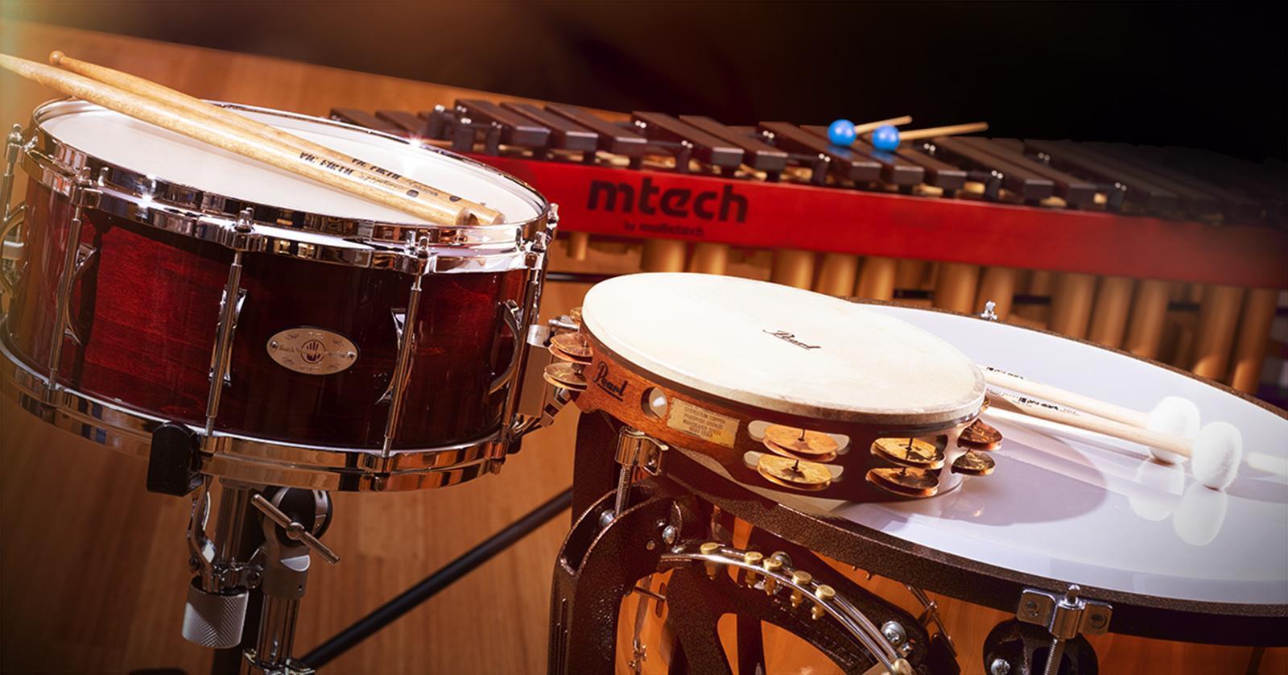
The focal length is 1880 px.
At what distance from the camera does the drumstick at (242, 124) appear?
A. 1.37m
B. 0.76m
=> A
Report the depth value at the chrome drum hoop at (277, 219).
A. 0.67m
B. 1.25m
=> B
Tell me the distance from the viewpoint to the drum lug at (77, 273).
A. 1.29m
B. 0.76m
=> A
